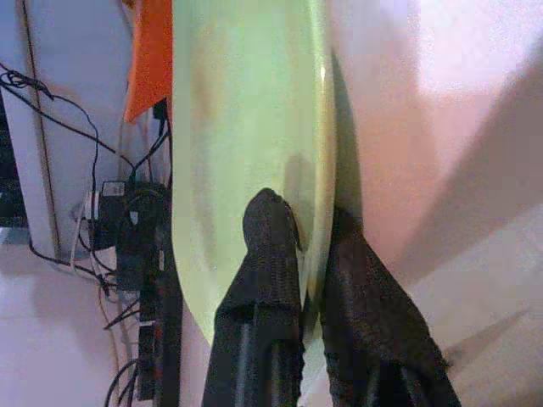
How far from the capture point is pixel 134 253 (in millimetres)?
421

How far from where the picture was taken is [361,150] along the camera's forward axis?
9.5 cm

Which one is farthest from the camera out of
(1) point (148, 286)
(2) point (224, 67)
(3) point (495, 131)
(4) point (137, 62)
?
(1) point (148, 286)

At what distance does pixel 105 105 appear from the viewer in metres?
0.550

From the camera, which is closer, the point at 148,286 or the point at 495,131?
the point at 495,131

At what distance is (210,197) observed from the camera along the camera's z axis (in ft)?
0.603

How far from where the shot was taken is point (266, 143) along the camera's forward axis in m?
0.126

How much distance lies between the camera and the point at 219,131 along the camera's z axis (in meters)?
0.169

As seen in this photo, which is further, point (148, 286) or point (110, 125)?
point (110, 125)

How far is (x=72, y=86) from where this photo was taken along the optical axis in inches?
20.50

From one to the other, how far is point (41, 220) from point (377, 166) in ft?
2.394

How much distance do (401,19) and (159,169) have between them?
58.5 centimetres

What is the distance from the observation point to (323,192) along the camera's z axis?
74mm

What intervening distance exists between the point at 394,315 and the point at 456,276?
3.2 cm

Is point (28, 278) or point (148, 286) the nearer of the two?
point (148, 286)

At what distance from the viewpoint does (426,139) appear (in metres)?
0.081

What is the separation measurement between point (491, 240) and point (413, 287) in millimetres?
23

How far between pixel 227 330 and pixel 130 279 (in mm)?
394

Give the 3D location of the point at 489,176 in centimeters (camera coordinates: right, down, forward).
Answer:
(4.6, -0.6, 7.3)

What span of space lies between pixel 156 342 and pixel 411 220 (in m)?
0.444

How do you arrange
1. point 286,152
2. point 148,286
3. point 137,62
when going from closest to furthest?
point 286,152
point 137,62
point 148,286

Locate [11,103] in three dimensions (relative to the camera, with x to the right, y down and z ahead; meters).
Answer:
(-0.387, -0.151, 0.501)

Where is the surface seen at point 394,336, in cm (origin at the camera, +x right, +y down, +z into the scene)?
(2.1, 2.3, 6.0)
